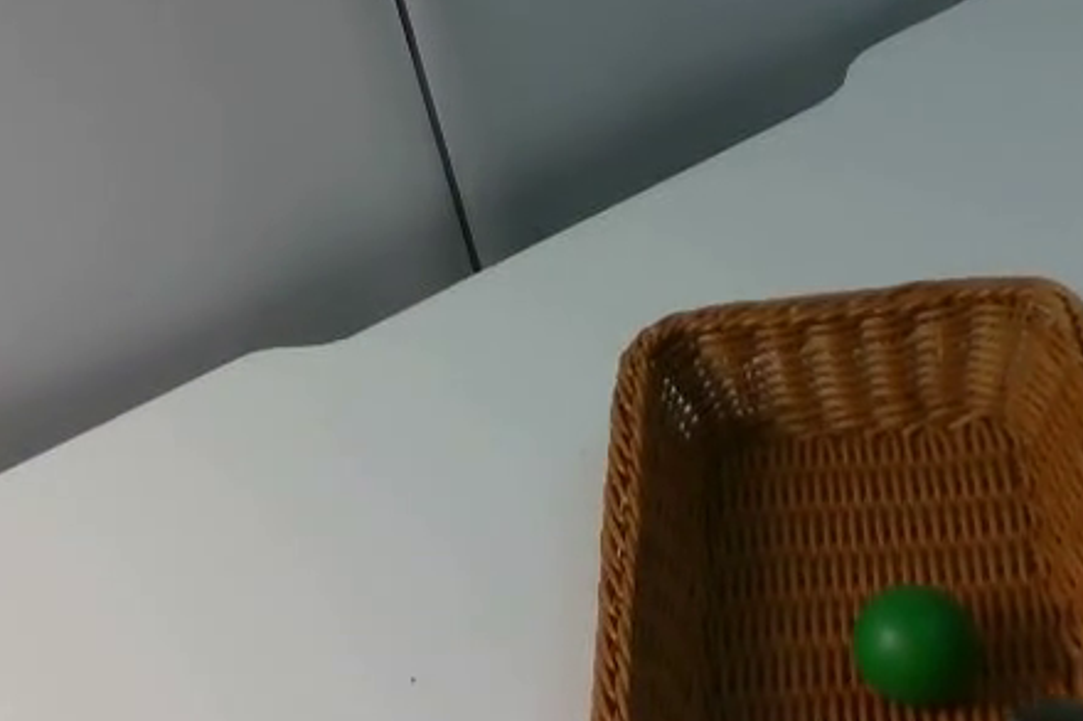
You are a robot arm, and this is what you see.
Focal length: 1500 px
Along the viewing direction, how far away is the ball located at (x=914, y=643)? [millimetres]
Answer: Approximately 533 millimetres.
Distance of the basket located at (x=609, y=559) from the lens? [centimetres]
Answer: Around 57 centimetres.
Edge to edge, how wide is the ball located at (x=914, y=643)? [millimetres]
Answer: 43 millimetres, roughly.
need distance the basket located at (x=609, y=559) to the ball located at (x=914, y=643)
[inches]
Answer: Roughly 5 inches in a straight line.
